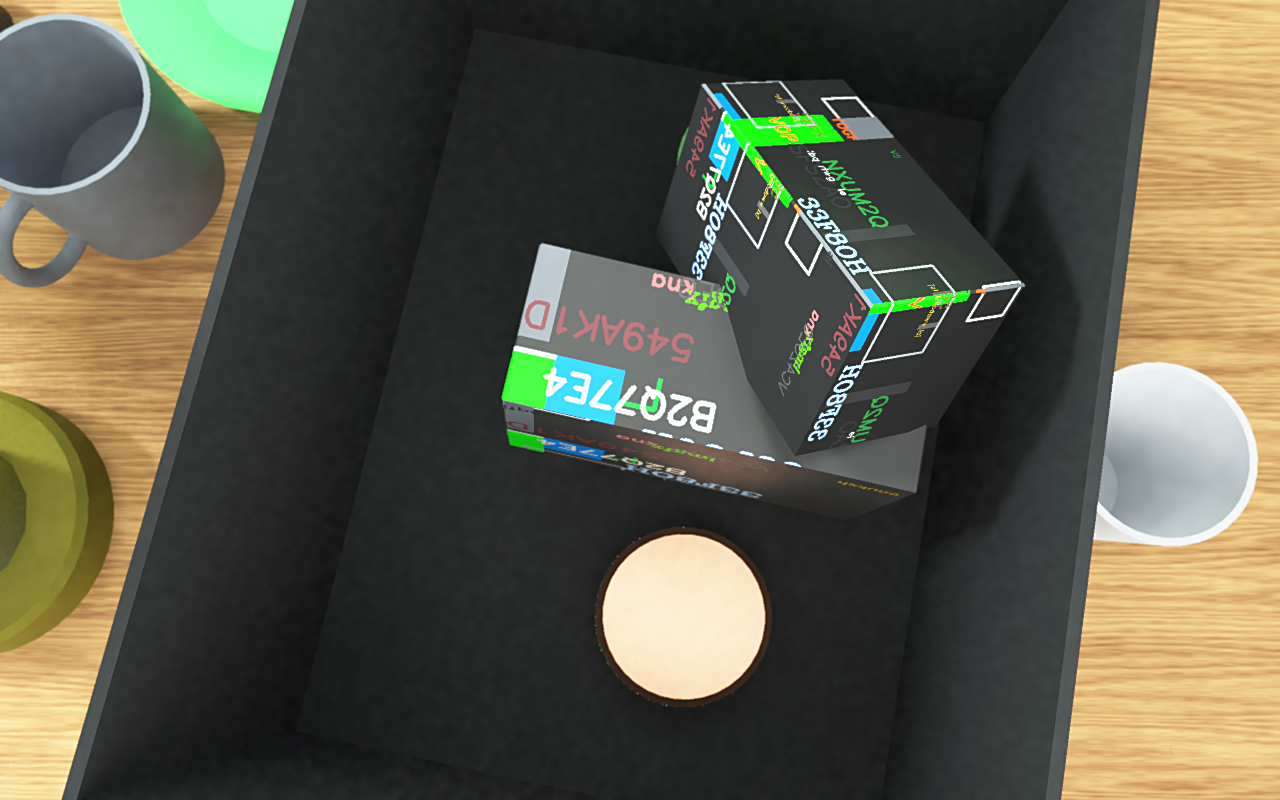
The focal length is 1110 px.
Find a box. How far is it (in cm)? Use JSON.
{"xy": [831, 261], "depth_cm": 36.9}
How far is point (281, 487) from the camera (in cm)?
46.4
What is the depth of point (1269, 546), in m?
0.57
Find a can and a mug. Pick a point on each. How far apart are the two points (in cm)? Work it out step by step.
Can: at (683, 617), depth ≈ 52.9 cm
Mug: at (80, 130), depth ≈ 61.2 cm
Gap across the image ≈ 41.5 cm
Depth gap = 61.2 - 52.9 = 8.3 cm
Straight-line distance = sqrt(gap across the image^2 + depth gap^2) = sqrt(41.5^2 + 8.3^2) = 42.3 cm
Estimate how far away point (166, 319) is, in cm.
59.8
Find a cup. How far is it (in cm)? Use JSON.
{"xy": [1172, 458], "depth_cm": 52.4}
